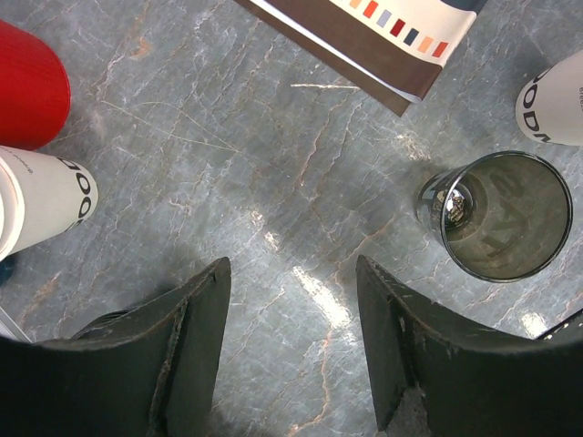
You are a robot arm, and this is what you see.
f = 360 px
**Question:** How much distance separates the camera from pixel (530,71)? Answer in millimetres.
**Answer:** 313 mm

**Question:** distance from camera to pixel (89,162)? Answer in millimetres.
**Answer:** 322 mm

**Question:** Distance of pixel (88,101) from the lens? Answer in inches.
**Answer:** 12.4 in

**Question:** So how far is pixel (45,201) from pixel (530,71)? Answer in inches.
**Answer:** 15.9 in

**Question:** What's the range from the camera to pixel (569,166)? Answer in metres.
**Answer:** 0.324 m

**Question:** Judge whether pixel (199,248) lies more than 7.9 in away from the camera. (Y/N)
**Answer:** Y

